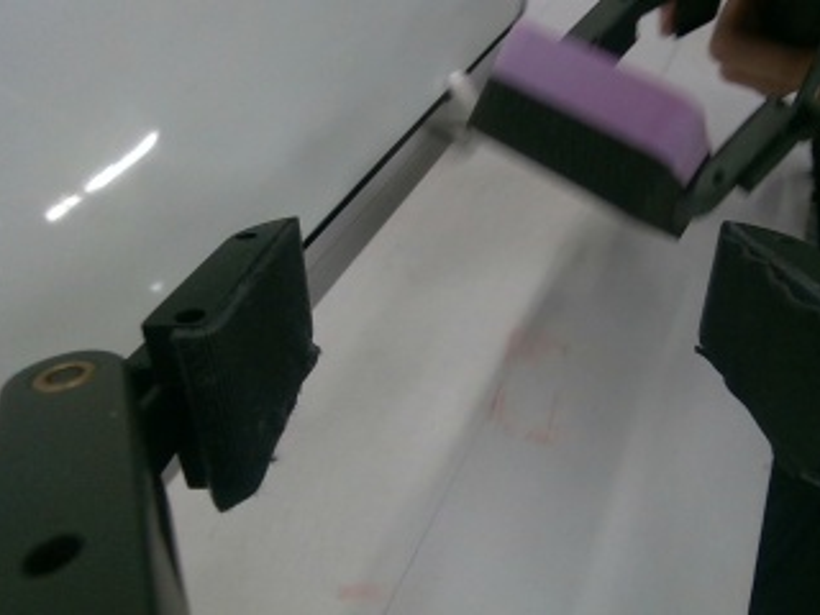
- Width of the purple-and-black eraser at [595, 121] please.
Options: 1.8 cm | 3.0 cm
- 3.0 cm
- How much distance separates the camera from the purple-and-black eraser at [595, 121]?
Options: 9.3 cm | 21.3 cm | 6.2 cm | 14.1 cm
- 14.1 cm
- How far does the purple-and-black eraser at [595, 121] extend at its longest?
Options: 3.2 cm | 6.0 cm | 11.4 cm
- 6.0 cm
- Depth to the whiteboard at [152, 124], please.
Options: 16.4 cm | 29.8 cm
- 16.4 cm
